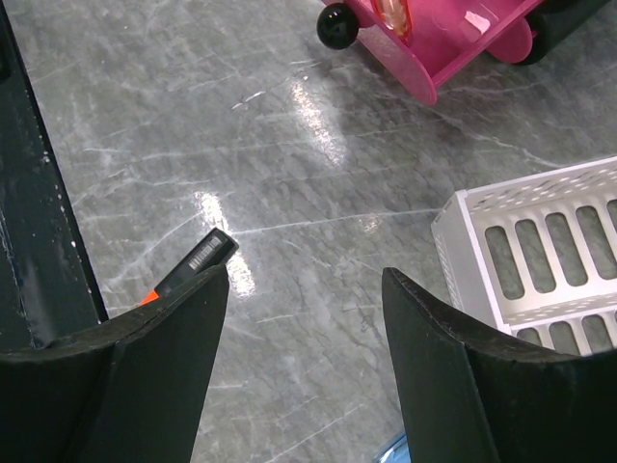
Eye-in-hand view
Pixel (173,173) appears at a camera distance of 35 centimetres.
From the lens, pixel (116,118) is about 37 centimetres away.
Pixel (562,126) sits 31 centimetres from the camera.
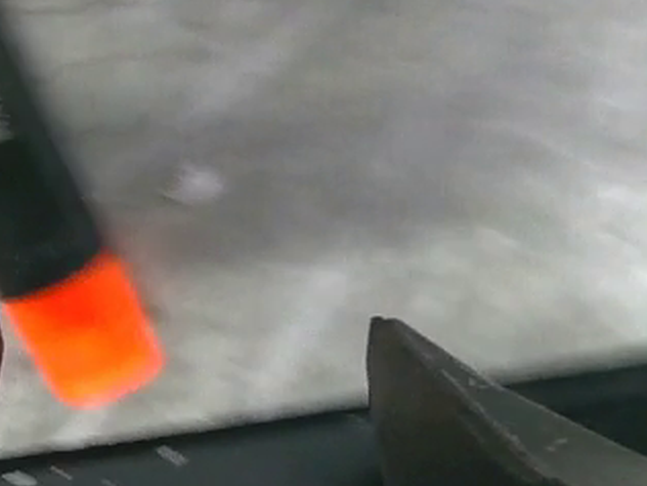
Pixel (248,413) appears at a camera distance of 22 centimetres.
From the lens, pixel (541,458) is about 9 centimetres away.
Pixel (619,335) sits 27 centimetres from the camera.
